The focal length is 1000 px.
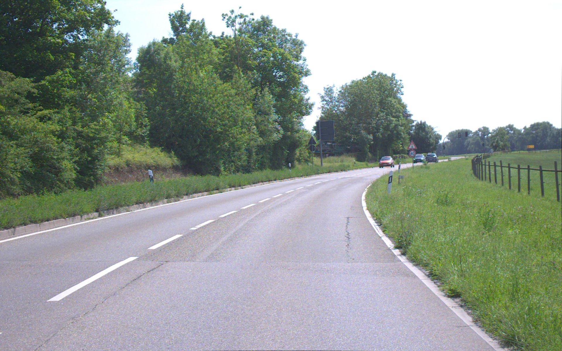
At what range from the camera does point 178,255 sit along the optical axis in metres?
15.2

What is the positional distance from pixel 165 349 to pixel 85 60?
34.9 m

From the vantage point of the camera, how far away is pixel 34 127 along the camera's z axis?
34.4 meters

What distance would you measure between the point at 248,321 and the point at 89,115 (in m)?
32.6

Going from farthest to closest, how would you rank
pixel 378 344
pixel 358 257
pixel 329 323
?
pixel 358 257
pixel 329 323
pixel 378 344

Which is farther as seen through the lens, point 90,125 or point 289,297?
point 90,125

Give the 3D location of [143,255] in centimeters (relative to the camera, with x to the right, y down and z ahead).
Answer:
(-203, 125, 1503)

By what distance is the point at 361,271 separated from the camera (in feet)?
42.8

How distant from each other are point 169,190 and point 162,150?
2226 centimetres

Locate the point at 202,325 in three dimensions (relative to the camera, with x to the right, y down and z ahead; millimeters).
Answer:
(-679, 1349, 8877)

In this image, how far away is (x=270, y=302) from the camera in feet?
33.9

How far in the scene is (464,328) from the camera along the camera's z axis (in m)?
8.82

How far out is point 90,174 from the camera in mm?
38504

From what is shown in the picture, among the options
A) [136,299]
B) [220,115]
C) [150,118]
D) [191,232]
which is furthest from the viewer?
[220,115]

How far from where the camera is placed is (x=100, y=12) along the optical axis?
4182 cm

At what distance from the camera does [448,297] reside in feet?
35.2

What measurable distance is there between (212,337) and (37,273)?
512 cm

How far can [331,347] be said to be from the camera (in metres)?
7.89

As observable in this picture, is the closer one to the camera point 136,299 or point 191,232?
point 136,299

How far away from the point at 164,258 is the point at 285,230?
559 cm

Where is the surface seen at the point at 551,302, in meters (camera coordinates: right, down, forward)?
(2.43, 1.16, 8.96)

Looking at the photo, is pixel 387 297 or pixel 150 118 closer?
pixel 387 297

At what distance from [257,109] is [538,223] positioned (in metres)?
51.5
